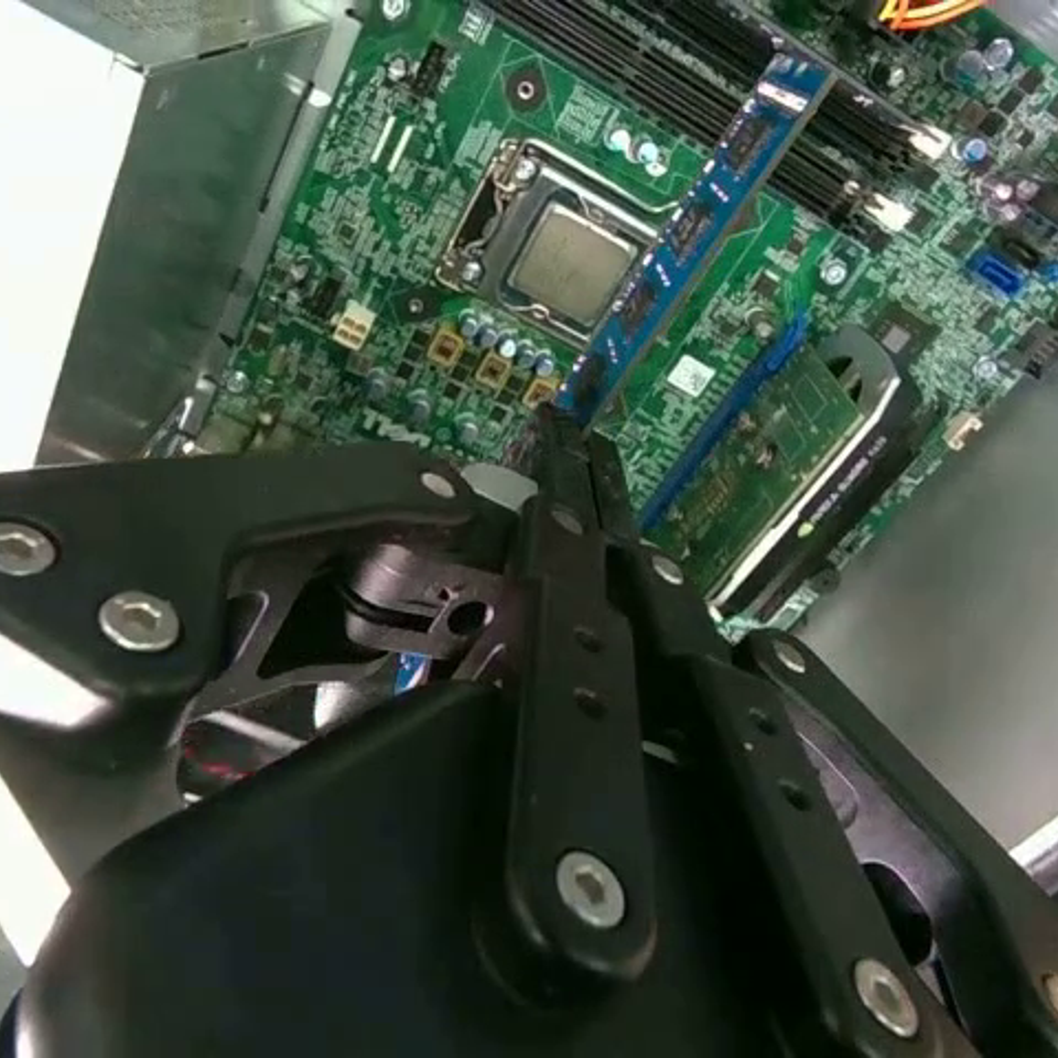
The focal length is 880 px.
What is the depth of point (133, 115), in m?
0.133
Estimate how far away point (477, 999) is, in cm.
6.1
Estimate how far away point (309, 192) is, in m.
0.275
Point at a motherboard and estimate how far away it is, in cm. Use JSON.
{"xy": [519, 153], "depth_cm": 26.3}
